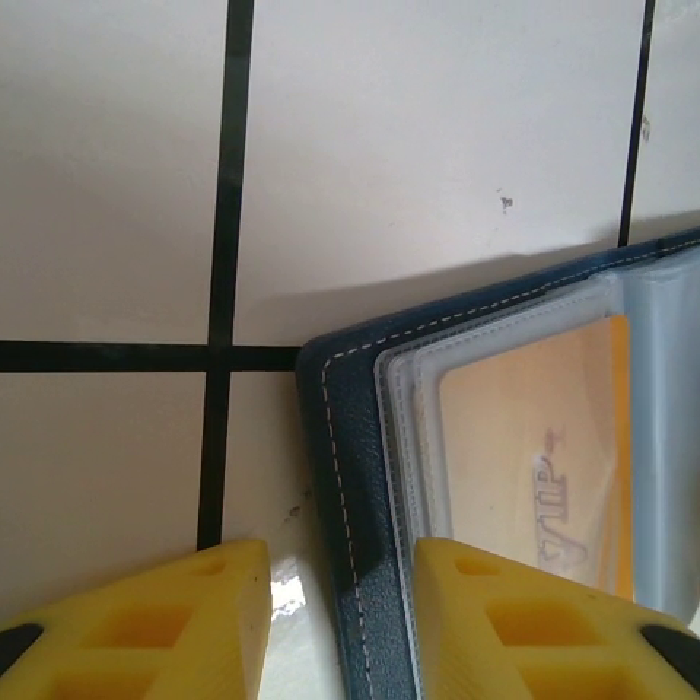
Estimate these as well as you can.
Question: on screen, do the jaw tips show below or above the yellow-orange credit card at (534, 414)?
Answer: Below.

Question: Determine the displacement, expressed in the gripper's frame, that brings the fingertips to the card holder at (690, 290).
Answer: 3.3 in to the right, 1.0 in up and 2.4 in forward.

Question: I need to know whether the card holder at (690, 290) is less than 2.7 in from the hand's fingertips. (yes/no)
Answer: No.

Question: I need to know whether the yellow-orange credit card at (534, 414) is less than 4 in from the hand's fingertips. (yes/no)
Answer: Yes.

